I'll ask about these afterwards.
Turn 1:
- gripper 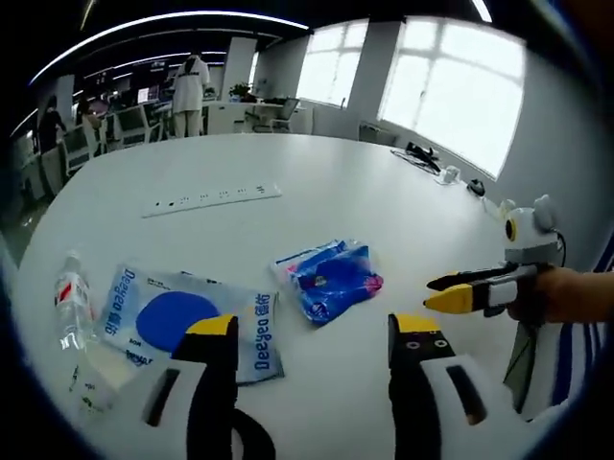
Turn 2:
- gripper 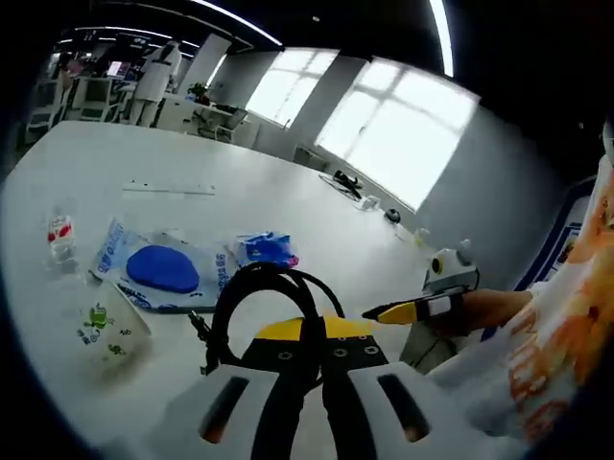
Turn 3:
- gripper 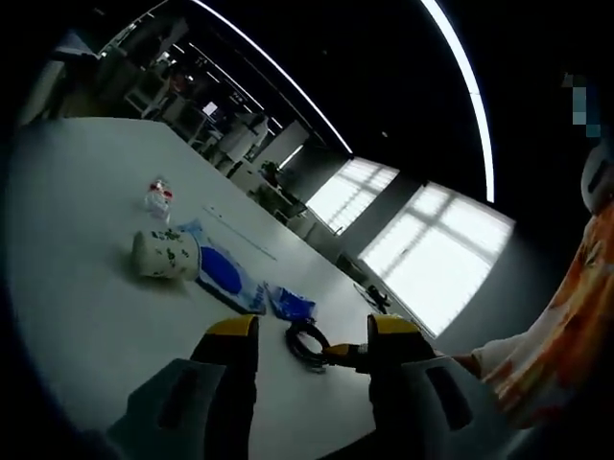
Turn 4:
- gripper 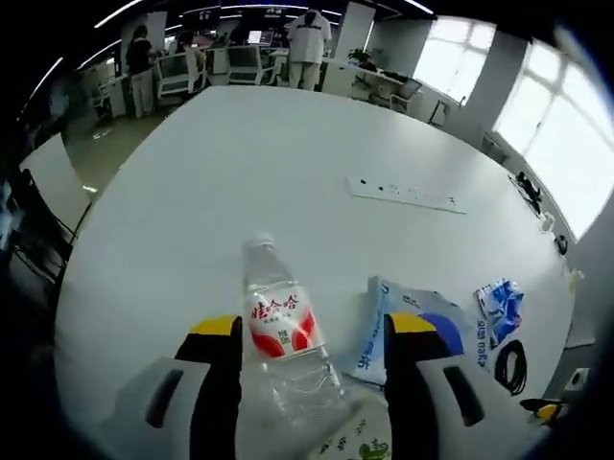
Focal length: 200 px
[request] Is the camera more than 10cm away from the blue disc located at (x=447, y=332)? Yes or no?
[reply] yes
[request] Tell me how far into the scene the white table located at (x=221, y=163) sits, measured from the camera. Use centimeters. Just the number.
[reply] 29.7
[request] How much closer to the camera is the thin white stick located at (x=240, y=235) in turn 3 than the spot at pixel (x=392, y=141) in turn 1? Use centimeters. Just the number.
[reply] 169.0
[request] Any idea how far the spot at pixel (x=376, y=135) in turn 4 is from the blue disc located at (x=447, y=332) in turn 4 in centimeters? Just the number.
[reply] 47.9
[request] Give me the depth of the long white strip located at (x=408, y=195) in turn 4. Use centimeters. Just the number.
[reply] 34.0
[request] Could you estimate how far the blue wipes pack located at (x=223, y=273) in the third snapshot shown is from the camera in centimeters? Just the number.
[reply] 33.1
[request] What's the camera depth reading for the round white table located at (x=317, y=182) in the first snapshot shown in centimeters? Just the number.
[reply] 52.4
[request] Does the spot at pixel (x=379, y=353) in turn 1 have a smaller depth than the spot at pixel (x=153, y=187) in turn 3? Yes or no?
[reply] yes
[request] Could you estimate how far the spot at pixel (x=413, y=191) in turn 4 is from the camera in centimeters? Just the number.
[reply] 35.2
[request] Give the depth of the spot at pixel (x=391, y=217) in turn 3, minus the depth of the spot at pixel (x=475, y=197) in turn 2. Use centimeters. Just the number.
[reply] 149.7
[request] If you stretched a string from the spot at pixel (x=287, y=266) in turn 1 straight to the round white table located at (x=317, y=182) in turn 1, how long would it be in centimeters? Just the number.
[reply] 30.7
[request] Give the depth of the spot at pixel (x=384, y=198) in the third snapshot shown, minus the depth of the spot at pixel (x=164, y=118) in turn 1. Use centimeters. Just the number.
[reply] 167.3
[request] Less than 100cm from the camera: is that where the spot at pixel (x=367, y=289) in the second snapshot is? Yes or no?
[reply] yes
